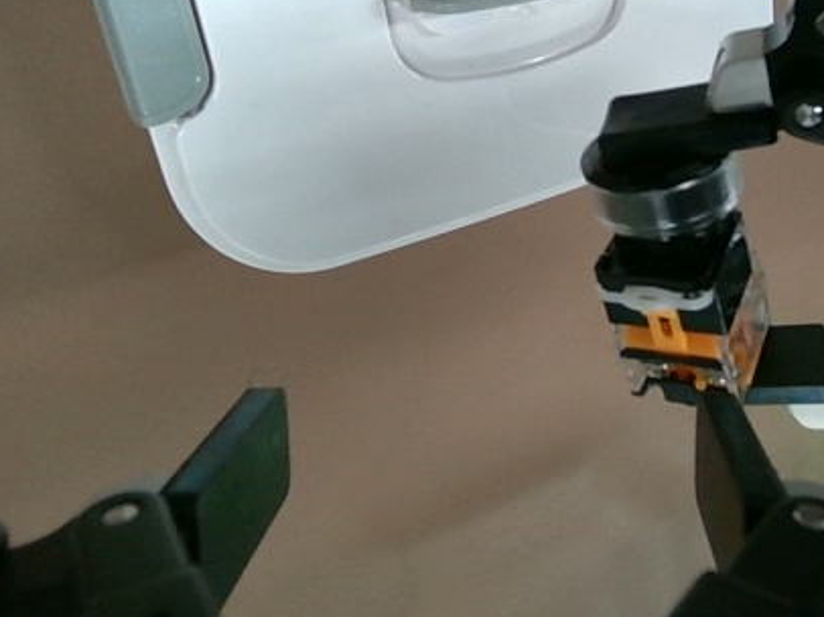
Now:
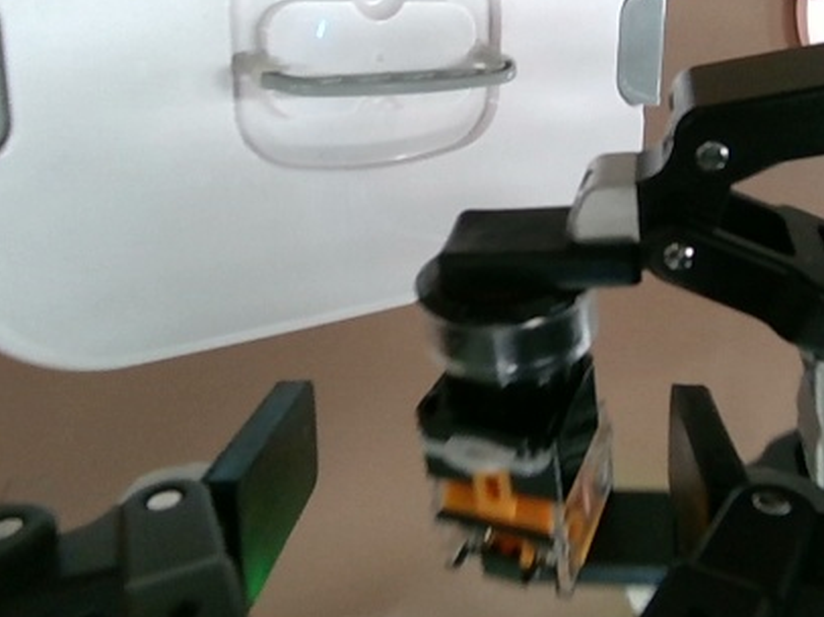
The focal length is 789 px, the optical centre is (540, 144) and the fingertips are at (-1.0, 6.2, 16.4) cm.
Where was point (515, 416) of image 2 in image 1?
[678, 265]
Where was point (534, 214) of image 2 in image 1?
[676, 92]
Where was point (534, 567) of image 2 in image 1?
[708, 389]
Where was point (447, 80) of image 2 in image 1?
out of view
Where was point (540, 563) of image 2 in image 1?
[712, 385]
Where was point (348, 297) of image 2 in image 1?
[510, 191]
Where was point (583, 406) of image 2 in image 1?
[736, 253]
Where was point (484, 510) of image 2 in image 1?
[660, 345]
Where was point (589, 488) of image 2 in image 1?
[749, 323]
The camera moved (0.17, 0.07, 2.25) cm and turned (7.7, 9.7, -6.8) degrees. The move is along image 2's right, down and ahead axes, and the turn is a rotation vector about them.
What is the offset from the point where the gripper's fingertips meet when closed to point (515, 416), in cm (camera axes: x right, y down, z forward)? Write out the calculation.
Match in image 1: (678, 265)
Lens distortion: small
With the camera's turn undone = (678, 265) rotated by (-7.7, -9.7, 6.8) degrees = (523, 382)
Parallax in y = 382 - 416 = -34 px
Pixels from centre = 382 - 144 = 238 px
Depth = (focal length * move down - pixels from centre * move ahead) / parallax = (789 * 0.07 - 238 * 2.25) / (-34) = (55.23 - 535.5) / (-34) = -480.27 / (-34) = 14.1 cm
Right of the camera = (x - centre x) * depth / focal length = (515 - 540) * 14.1 / 789 = -0.4 cm
Down from the camera = (y - centre y) * depth / focal length = (416 - 144) * 14.1 / 789 = 4.9 cm
Offset = (right, down, depth) - fingertips = (-0.4, 4.9, 14.1) - (-1.0, 6.2, 16.4) = (0.6, -1.3, -2.3) cm
Between the fingers? maybe
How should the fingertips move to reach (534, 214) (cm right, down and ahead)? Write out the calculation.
Match in image 1: (676, 92)
Lens distortion: small
With the camera's turn undone = (676, 92) rotated by (-7.7, -9.7, 6.8) degrees = (540, 207)
Parallax in y = 207 - 214 = -7 px, too small to triangulate
Estimated depth ~ 14.9 cm
Right of the camera = (x - centre x) * depth / focal length = (534 - 540) * 14.9 / 789 = -0.1 cm
Down from the camera = (y - centre y) * depth / focal length = (214 - 144) * 14.9 / 789 = 1.3 cm
Offset = (right, down, depth) - fingertips = (-0.1, 1.3, 14.9) - (-1.0, 6.2, 16.4) = (0.9, -4.9, -1.5) cm
Between the fingers? no
